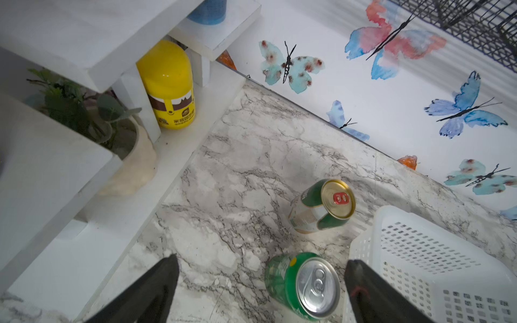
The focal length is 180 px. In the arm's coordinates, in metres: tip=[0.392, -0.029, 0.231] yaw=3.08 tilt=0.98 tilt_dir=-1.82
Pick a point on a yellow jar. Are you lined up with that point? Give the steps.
Yellow jar: pixel (164, 65)
Where the gripper would land if it went straight down: (223, 267)
Offset right in the picture ≈ -0.111 m
Offset up in the picture ≈ 0.222 m
Picture right, in the arm's axes = (cos(yaw), sin(yaw)) = (cos(3.08), sin(3.08)) = (-0.998, 0.062)
Picture up, in the arm's axes = (-sin(yaw), cos(yaw)) = (-0.062, -0.998)
Move = offset right × picture right + offset up × picture up = -0.111 × (-0.998, 0.062) + 0.222 × (-0.062, -0.998) = (0.097, -0.228) m
Goal = tip + move = (0.392, -0.029) + (0.097, -0.228) = (0.489, -0.257) m
Distance to move = √(0.097² + (-0.228)²) = 0.248 m
Lined up (within 0.02 m)? 0.248 ≥ 0.02, so no
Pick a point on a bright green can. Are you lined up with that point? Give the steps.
Bright green can: pixel (302, 280)
Where the gripper would land if it went straight down: (223, 267)
Offset right in the picture ≈ 0.076 m
Offset up in the picture ≈ -0.012 m
Picture right, in the arm's axes = (cos(yaw), sin(yaw)) = (cos(3.08), sin(3.08)) = (-0.998, 0.062)
Picture up, in the arm's axes = (-sin(yaw), cos(yaw)) = (-0.062, -0.998)
Move = offset right × picture right + offset up × picture up = 0.076 × (-0.998, 0.062) + (-0.012) × (-0.062, -0.998) = (-0.075, 0.017) m
Goal = tip + move = (0.392, -0.029) + (-0.075, 0.017) = (0.317, -0.012) m
Distance to move = √((-0.075)² + 0.017²) = 0.077 m
Lined up (within 0.02 m)? 0.077 ≥ 0.02, so no
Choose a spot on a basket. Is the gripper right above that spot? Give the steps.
Basket: pixel (456, 283)
Where the gripper would land if it went straight down: (223, 267)
Offset right in the picture ≈ 0.411 m
Offset up in the picture ≈ -0.025 m
Picture right, in the arm's axes = (cos(yaw), sin(yaw)) = (cos(3.08), sin(3.08)) = (-0.998, 0.062)
Picture up, in the arm's axes = (-sin(yaw), cos(yaw)) = (-0.062, -0.998)
Move = offset right × picture right + offset up × picture up = 0.411 × (-0.998, 0.062) + (-0.025) × (-0.062, -0.998) = (-0.409, 0.050) m
Goal = tip + move = (0.392, -0.029) + (-0.409, 0.050) = (-0.017, 0.021) m
Distance to move = √((-0.409)² + 0.050²) = 0.412 m
Lined up (within 0.02 m)? 0.412 ≥ 0.02, so no
